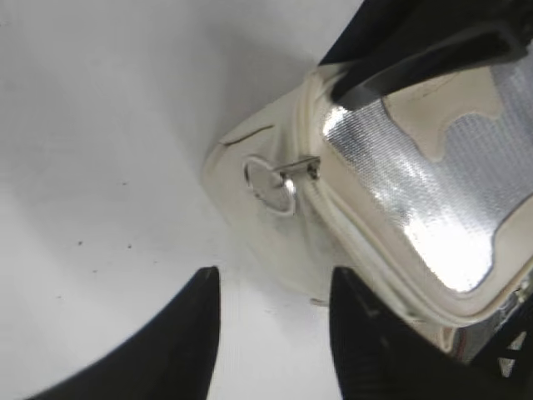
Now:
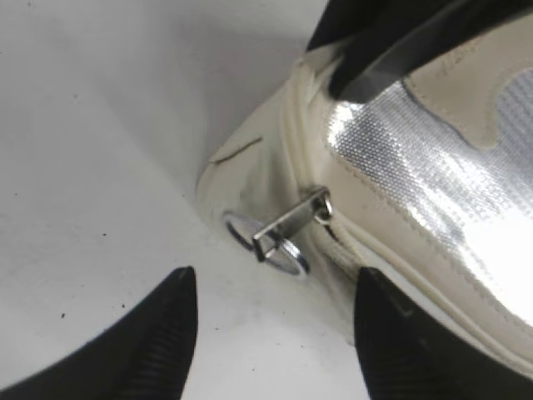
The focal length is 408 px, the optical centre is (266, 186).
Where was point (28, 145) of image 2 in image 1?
[76, 100]
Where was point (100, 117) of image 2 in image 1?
[137, 90]
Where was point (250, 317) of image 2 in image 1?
[229, 278]
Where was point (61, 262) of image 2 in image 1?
[85, 200]
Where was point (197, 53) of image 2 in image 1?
[223, 55]
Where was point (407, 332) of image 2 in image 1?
on the gripper
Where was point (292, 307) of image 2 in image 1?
[264, 278]
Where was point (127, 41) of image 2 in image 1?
[169, 33]
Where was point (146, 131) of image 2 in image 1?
[172, 109]
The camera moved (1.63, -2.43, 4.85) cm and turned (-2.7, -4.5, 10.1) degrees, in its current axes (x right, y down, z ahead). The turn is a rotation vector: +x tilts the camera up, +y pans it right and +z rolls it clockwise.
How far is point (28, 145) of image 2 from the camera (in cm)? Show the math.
Same point in image 1: (76, 100)
Lens distortion: small
With the camera's turn undone = (76, 100) rotated by (2.7, 4.5, -10.1) degrees = (99, 114)
Parallax in x = 99 - 28 = 71 px
Pixels from centre = 99 - 266 = -167 px
Depth = (focal length · move right - pixels from centre · move ahead) / parallax = (408 · 1.63 - (-167) · 4.85) / 71 = (665.04 - (-809.95)) / 71 = 1474.99 / 71 = 20.8 cm
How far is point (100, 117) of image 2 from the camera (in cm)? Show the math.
Same point in image 1: (137, 90)
Lens distortion: small
With the camera's turn undone = (137, 90) rotated by (2.7, 4.5, -10.1) degrees = (154, 93)
Parallax in x = 154 - 100 = 54 px
Pixels from centre = 154 - 266 = -112 px
Depth = (focal length · move right - pixels from centre · move ahead) / parallax = (408 · 1.63 - (-112) · 4.85) / 54 = (665.04 - (-543.2)) / 54 = 1208.24 / 54 = 22.4 cm
